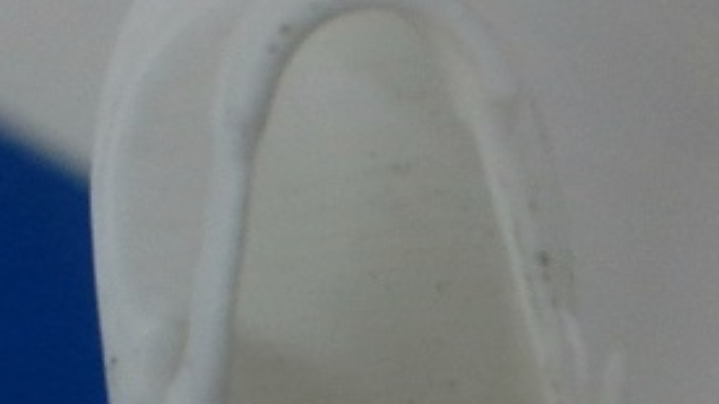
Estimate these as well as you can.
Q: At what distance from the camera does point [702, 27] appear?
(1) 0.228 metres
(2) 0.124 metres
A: 1
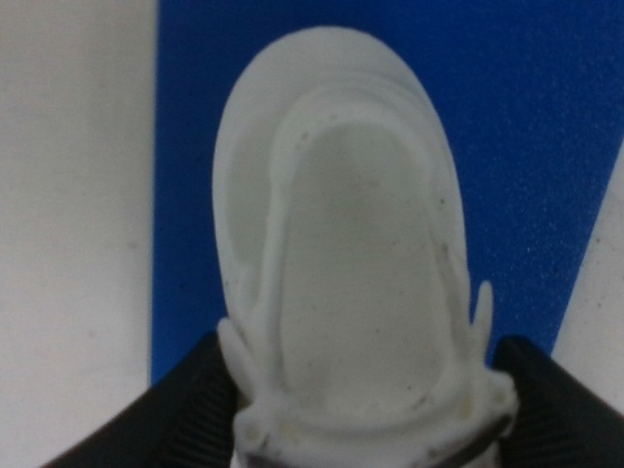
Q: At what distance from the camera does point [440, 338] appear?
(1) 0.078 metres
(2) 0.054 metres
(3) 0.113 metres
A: 3
